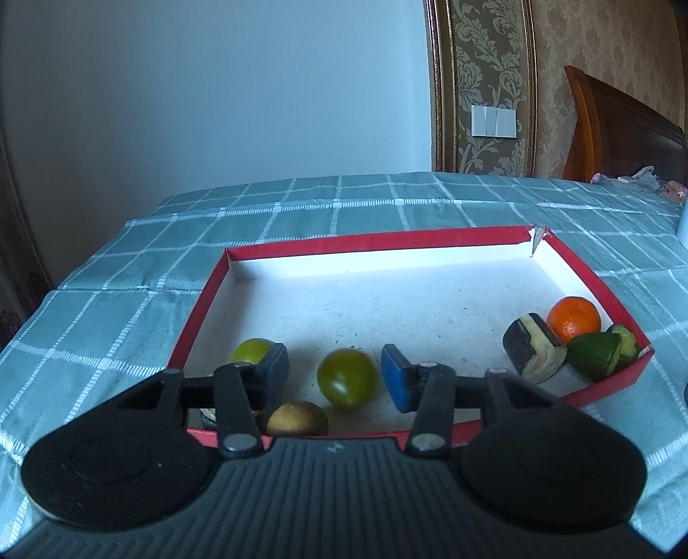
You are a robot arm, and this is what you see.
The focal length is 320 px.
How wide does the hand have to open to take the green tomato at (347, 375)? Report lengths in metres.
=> 0.031 metres
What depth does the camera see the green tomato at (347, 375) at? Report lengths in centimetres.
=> 15.7 centimetres
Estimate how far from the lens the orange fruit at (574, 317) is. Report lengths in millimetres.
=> 169 millimetres
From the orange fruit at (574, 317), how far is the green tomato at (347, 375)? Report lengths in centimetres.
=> 15.6 centimetres
